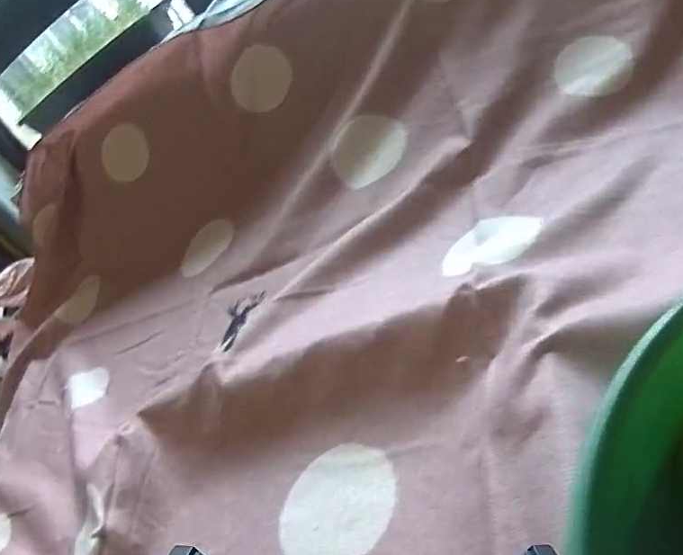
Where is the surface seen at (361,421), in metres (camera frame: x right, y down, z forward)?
(0.010, 0.076, 0.288)

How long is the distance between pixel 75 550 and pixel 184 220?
364mm

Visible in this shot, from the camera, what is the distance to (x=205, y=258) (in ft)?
1.786

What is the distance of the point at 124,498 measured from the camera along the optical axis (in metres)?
0.316

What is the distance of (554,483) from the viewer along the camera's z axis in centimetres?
18.1

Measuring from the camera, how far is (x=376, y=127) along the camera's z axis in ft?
1.535

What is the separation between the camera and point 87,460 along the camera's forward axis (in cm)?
37.0

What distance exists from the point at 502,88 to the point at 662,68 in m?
0.132

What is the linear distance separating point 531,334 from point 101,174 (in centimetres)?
56.4

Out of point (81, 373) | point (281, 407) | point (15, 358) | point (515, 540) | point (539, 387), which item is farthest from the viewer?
point (15, 358)

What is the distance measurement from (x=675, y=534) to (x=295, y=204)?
1.267 feet

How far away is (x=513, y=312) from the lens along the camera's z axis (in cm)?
26.0

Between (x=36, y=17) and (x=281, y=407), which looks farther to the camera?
(x=36, y=17)

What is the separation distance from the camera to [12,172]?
4.199 ft

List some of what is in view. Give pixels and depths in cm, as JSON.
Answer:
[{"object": "green bowl", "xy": [640, 424], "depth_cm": 15.1}]

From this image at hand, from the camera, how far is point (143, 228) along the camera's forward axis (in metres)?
0.614

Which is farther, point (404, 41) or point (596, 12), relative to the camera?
point (404, 41)

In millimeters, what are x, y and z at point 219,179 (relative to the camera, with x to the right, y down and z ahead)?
(-128, -108, 577)
